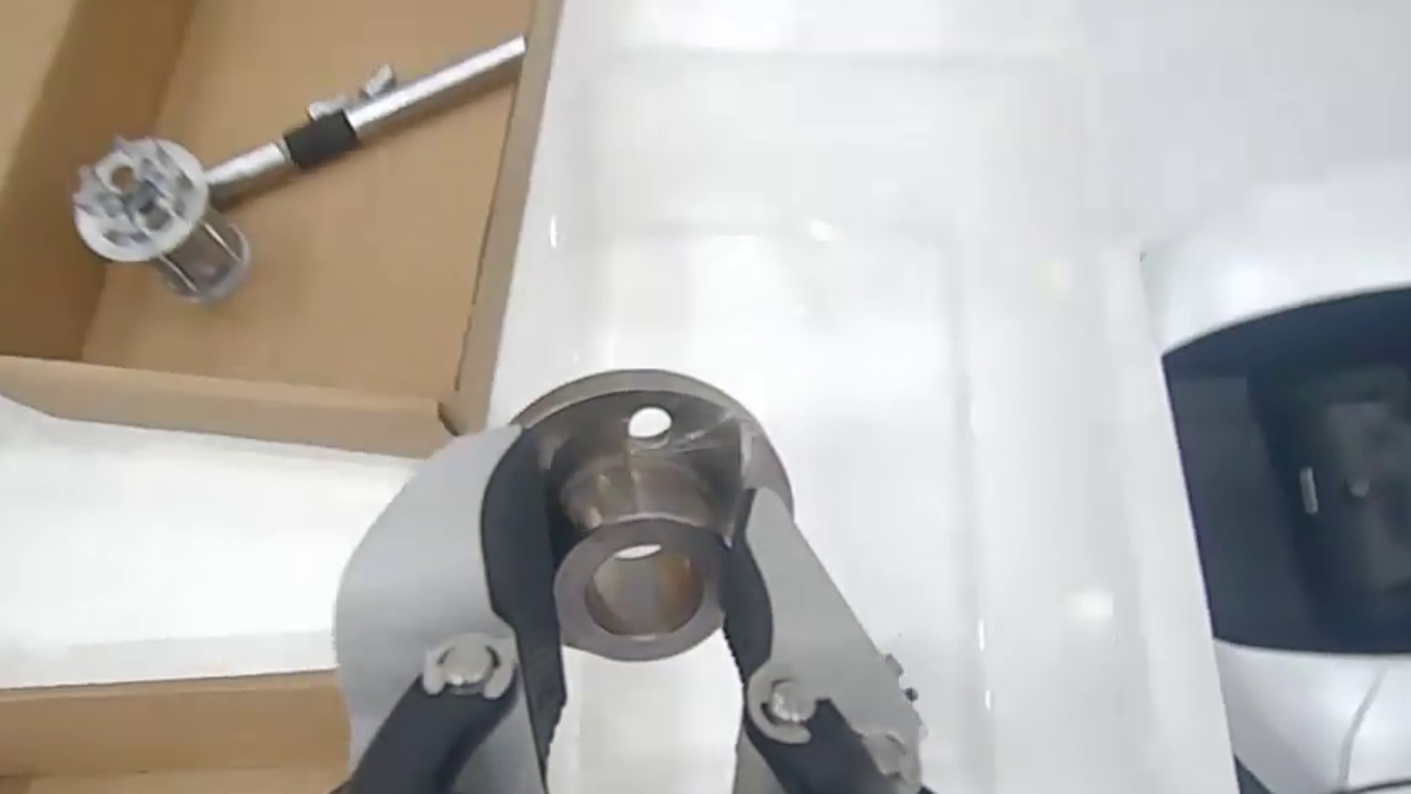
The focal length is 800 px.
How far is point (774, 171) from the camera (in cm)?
38.8
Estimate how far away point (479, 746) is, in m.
0.089
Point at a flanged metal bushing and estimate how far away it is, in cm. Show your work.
Location: (651, 463)
Edges: (636, 370), (692, 646)
Size in the image = √((692 - 636)² + (646 - 370)²) = 282 px
Real size ≈ 4.8 cm
Depth = focal length × real size / size in the image = 800 × 4.8 / 282 = 13.6 cm
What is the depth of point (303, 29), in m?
0.416
